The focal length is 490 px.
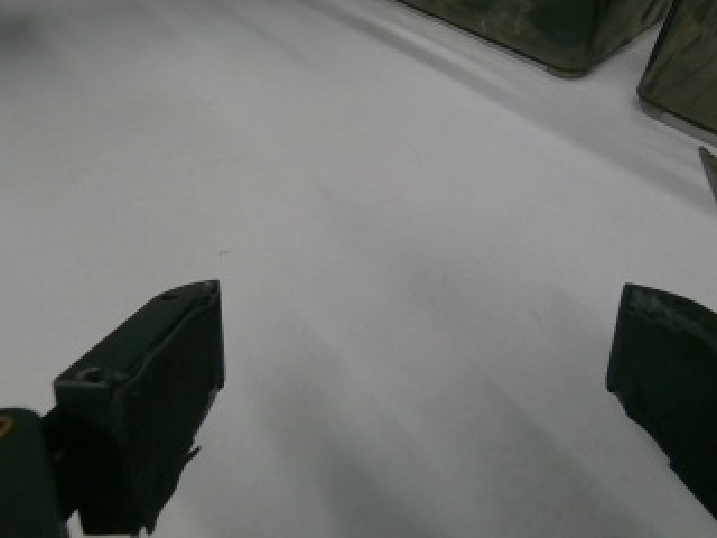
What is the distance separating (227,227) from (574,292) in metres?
0.114

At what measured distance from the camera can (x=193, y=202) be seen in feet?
0.587

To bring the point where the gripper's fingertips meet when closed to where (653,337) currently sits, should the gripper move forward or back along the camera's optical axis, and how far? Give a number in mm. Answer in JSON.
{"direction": "back", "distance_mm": 32}

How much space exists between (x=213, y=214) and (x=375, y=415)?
94 millimetres

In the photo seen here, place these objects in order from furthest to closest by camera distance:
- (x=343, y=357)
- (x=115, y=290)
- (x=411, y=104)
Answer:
1. (x=411, y=104)
2. (x=115, y=290)
3. (x=343, y=357)

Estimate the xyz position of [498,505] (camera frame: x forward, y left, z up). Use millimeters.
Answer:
(109, -32, -53)

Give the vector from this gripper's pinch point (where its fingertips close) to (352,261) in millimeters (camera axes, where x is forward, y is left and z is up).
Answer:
(43, 13, 9)

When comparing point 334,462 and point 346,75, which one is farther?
point 346,75

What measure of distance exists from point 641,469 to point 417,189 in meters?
0.106

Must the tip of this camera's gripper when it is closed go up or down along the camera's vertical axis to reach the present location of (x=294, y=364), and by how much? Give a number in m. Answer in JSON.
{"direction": "down", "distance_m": 0.020}

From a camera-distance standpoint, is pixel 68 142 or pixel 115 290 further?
pixel 68 142

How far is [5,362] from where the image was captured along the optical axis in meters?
0.146

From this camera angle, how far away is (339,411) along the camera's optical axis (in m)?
0.126

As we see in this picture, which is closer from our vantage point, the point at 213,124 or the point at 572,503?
the point at 572,503

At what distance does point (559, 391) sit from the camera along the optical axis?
0.123 metres

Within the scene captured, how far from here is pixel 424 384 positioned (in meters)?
0.128

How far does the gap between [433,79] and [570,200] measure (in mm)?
86

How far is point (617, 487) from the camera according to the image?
0.355ft

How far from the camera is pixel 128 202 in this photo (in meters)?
0.183

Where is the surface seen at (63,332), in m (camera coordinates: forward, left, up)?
(0.150, 0.090, -0.020)

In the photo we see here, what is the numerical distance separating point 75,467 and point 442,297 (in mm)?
103

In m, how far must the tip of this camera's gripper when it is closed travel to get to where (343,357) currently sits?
0.033

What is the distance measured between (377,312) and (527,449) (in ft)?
0.176

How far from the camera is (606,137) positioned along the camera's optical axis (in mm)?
177

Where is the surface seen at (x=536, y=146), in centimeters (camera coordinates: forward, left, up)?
(17.7, -6.5, 4.5)

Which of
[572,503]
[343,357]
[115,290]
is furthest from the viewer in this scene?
[115,290]

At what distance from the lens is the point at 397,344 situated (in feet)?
0.445
